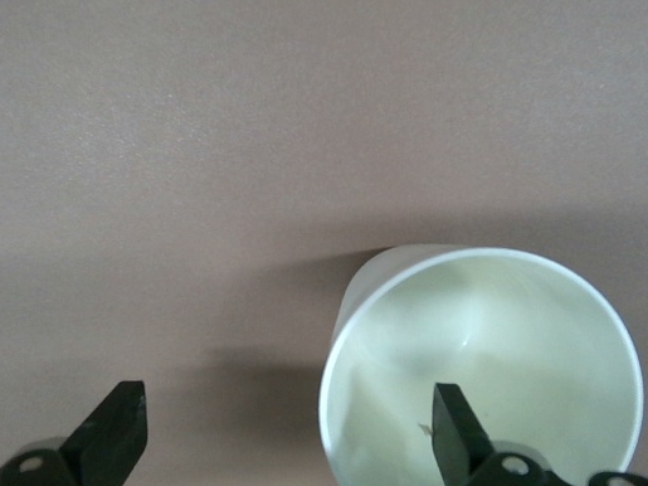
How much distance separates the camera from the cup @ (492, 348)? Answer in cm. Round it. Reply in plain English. From the lens, the cup @ (492, 348) is about 18 centimetres away.
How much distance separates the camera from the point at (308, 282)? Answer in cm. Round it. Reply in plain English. From the lens, the point at (308, 282) is about 20 centimetres away.
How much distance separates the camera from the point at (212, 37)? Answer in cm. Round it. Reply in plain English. From the lens, the point at (212, 37) is about 18 centimetres away.
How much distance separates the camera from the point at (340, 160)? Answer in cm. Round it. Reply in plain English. From the lens, the point at (340, 160) is about 19 centimetres away.
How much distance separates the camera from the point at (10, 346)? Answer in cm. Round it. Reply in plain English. From the lens, the point at (10, 346) is about 20 centimetres away.
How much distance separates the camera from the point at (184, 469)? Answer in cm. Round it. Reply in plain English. From the lens, the point at (184, 469) is about 21 centimetres away.
